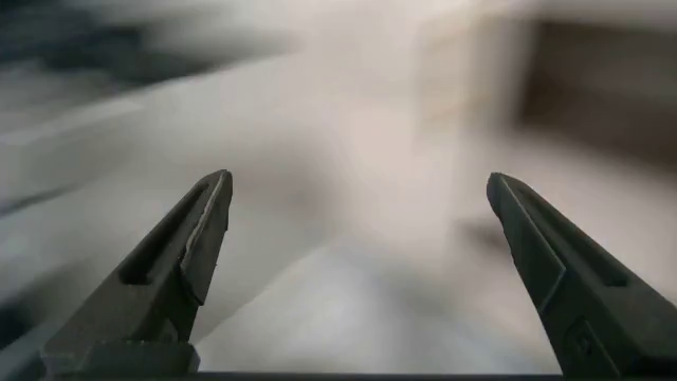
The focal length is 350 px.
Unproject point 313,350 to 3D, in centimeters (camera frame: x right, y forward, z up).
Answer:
(-6.6, 85.0, -39.3)

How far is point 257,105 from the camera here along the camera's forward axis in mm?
646

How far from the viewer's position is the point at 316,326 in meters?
0.89

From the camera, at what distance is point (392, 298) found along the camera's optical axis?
0.88 m

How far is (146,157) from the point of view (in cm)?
60.7

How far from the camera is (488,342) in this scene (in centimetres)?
76.4

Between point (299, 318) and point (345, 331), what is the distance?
0.433ft

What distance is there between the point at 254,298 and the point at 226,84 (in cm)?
58.8

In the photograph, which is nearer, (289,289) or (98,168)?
(98,168)

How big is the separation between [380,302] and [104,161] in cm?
67.0

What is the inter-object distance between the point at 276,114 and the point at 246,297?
0.51 metres

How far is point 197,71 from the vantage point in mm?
569

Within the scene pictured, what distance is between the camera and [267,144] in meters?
0.70

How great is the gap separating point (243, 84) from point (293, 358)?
2.135 ft

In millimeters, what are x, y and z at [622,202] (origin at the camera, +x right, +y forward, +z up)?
(408, 503, -17)

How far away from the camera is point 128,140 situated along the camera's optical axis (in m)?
0.58

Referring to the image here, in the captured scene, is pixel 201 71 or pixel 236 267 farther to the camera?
pixel 236 267

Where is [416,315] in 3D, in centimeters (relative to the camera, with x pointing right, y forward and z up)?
(18.4, 84.2, -30.3)

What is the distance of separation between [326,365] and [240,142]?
21.73 inches

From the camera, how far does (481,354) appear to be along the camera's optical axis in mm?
764
